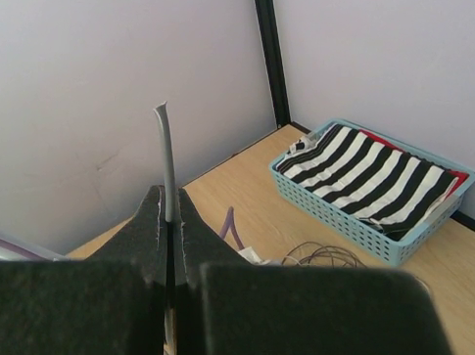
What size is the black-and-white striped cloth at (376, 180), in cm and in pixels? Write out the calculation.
Actual size ≈ 26.9 cm
Opposite edges: (303, 141), (431, 210)
Size in pixels = √((431 − 303)² + (210 − 141)²) = 145 px
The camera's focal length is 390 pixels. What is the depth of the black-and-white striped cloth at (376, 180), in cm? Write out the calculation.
Distance from the camera = focal length × actual size ÷ size in pixels = 390 × 26.9 ÷ 145 = 72.4 cm
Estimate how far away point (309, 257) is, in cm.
69.8
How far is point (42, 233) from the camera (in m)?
0.893
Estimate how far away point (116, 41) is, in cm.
77.3
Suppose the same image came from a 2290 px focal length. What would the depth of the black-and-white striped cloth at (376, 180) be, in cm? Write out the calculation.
Distance from the camera = focal length × actual size ÷ size in pixels = 2290 × 26.9 ÷ 145 = 424.8 cm
